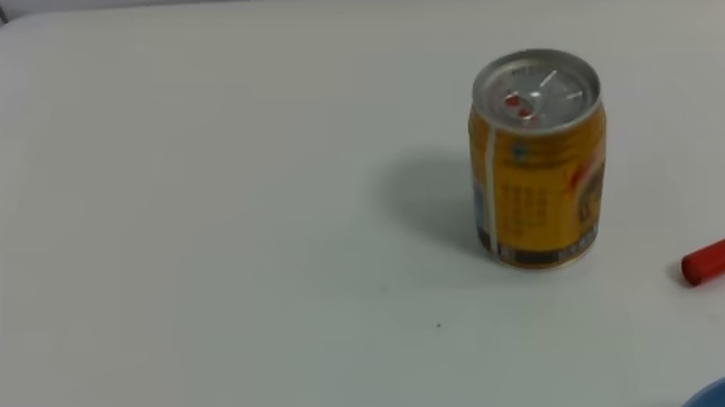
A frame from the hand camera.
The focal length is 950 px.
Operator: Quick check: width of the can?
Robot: The estimated width of the can is 6.4 centimetres.
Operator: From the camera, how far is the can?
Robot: Along the camera's viewing axis, the can is 44.0 centimetres out.
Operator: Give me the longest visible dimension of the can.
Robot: The estimated length of the can is 11.0 centimetres.
